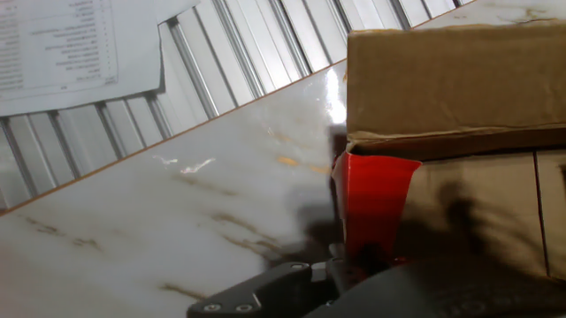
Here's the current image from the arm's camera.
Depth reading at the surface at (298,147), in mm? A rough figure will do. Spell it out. three hundred forty-three millimetres
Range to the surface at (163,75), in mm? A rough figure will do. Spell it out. three hundred fifty-four millimetres
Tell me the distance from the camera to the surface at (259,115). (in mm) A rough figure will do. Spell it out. three hundred forty-five millimetres
